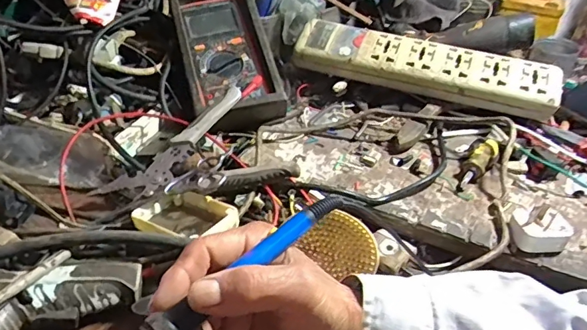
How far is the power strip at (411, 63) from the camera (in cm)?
64.9
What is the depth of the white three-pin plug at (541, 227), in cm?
45.7
